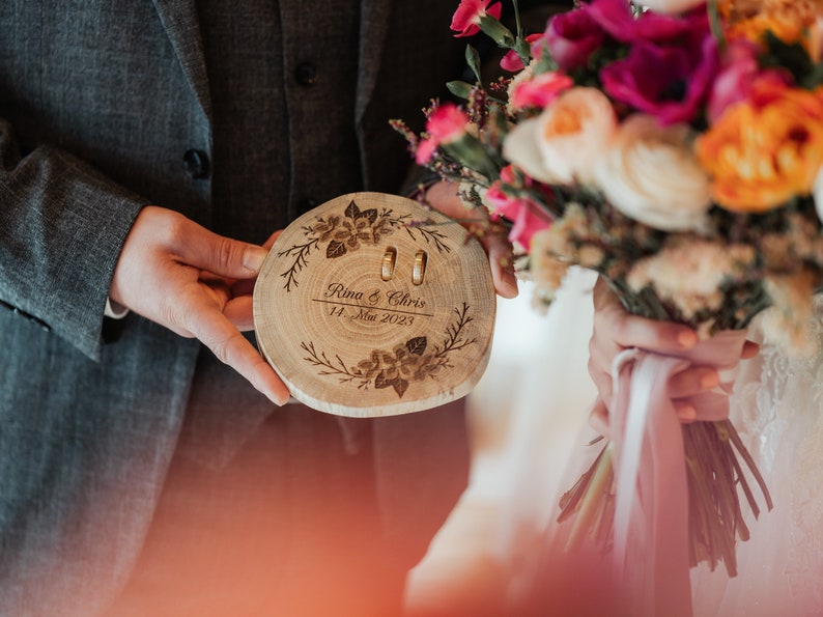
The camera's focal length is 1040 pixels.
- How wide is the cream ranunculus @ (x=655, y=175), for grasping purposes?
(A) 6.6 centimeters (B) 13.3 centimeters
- A
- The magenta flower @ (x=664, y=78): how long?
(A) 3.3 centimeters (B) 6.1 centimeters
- B
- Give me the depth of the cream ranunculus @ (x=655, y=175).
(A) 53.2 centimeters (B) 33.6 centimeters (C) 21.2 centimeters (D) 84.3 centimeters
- A
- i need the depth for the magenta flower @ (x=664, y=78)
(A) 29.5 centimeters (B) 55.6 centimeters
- B
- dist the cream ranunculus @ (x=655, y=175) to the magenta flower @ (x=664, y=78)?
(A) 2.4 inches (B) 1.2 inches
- A
